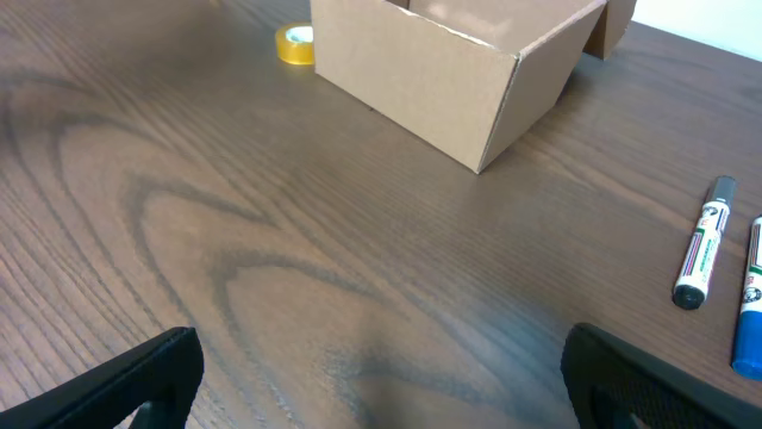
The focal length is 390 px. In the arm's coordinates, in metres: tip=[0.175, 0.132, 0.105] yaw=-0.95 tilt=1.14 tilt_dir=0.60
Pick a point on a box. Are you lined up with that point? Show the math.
Box: at (456, 64)
Where the gripper would land, going straight down: below the image
Error right in the image ≈ 0.052 m
Error up in the image ≈ 0.210 m
Image right, in the arm's axes = (cos(yaw), sin(yaw)) = (cos(-0.95), sin(-0.95)) = (0.582, -0.813)
Image up, in the arm's axes = (-sin(yaw), cos(yaw)) = (0.813, 0.582)
Move = error right * image right + error up * image up = 0.052 * (0.582, -0.813) + 0.210 * (0.813, 0.582) = (0.201, 0.080) m
Target = tip + move = (0.175, 0.132) + (0.201, 0.080) = (0.376, 0.212) m
Distance to move = sqrt(0.201^2 + 0.080^2) = 0.216 m
Lined up (within 0.02 m)? 0.216 >= 0.02, so no
